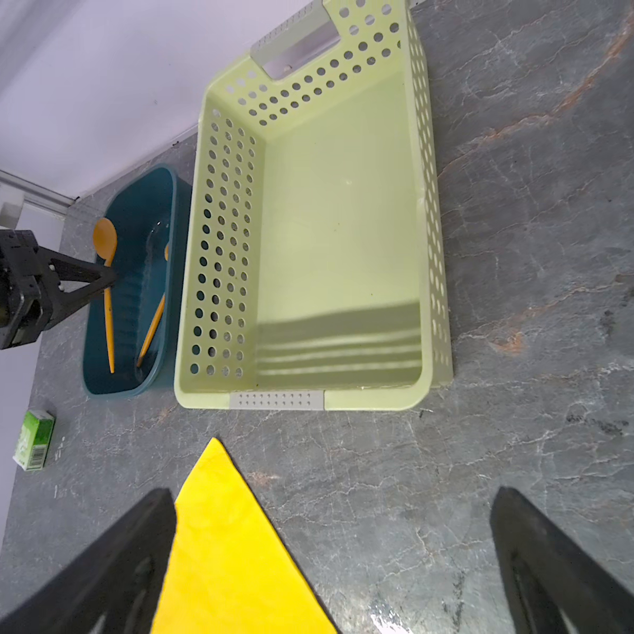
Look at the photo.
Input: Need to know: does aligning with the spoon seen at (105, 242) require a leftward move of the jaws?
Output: yes
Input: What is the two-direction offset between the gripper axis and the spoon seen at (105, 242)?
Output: left by 26.1 centimeters and down by 3.8 centimeters
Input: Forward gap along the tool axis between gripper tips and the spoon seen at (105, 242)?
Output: 34.3 centimeters
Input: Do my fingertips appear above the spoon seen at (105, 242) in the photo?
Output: no
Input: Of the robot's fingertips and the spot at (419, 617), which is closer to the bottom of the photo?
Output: the spot at (419, 617)
